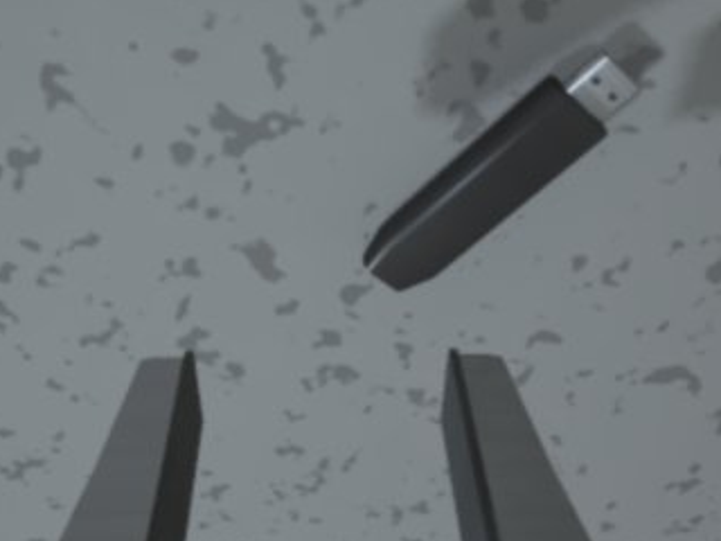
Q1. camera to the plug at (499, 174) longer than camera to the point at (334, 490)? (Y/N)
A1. N

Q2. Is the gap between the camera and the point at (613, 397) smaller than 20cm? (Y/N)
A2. Y

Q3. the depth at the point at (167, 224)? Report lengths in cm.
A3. Roughly 12.4cm from the viewpoint.

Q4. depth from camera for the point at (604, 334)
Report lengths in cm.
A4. I'd estimate 14.2cm.

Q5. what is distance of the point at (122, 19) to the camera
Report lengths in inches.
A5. The depth is 4.0in.

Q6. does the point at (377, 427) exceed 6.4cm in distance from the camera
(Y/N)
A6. Y

